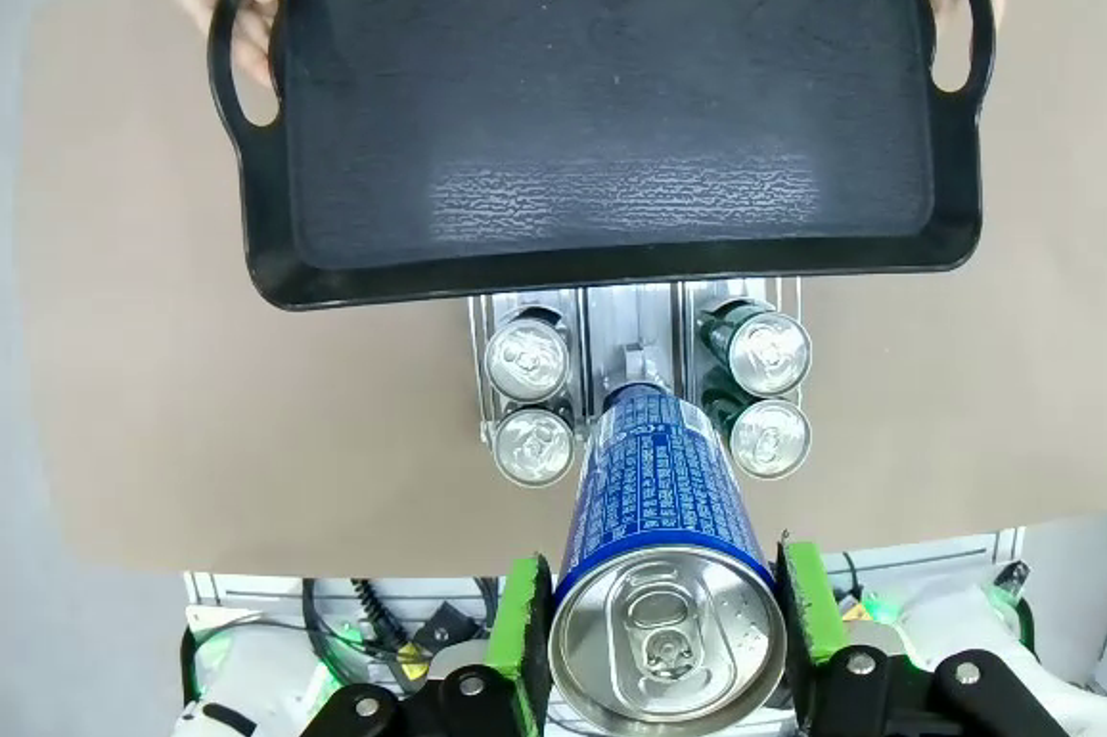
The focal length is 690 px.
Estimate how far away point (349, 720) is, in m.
0.10
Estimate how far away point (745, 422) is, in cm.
41.4
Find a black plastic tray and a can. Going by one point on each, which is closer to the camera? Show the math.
Black plastic tray: pixel (521, 108), depth: about 33.2 cm
Can: pixel (755, 341), depth: about 40.5 cm
Compare the depths: 33.2 < 40.5
Closer to the camera: black plastic tray
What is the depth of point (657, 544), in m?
0.14
